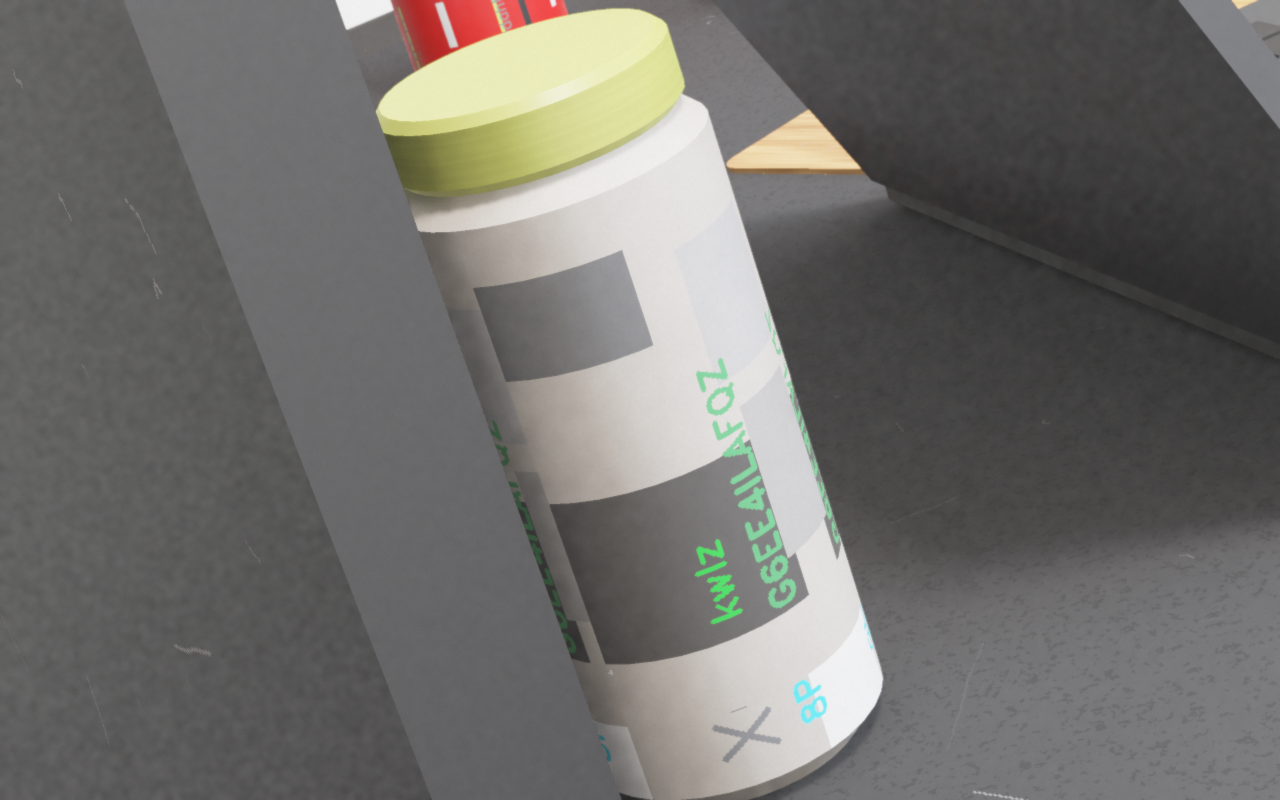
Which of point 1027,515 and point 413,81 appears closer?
point 413,81

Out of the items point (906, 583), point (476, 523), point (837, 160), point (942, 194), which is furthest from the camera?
point (837, 160)

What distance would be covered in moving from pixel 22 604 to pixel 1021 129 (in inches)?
10.18

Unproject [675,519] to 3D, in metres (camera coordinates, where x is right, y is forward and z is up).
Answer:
(0.007, 0.526, -0.022)

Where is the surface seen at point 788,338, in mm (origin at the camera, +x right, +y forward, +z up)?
(41, 777, 17)

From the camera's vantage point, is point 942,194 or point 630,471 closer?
point 630,471

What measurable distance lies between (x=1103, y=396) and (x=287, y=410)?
1.373ft

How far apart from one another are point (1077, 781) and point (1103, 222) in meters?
0.198

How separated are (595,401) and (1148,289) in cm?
23.1

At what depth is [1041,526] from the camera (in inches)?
24.60

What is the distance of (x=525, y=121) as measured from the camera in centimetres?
50.0

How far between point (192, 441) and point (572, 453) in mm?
190

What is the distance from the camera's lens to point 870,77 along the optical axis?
745mm

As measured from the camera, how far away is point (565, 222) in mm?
504

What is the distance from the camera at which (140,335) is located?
33.8cm

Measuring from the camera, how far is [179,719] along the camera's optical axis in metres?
0.452

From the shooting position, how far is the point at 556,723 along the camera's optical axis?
1.009 feet

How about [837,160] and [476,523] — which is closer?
[476,523]

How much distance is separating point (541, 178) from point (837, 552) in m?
0.102

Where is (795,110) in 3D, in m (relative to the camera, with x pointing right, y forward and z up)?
(0.054, 0.973, 0.100)

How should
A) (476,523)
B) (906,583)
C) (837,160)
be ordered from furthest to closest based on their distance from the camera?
(837,160) > (906,583) > (476,523)

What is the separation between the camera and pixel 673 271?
1.686 ft

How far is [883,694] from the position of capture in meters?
0.577
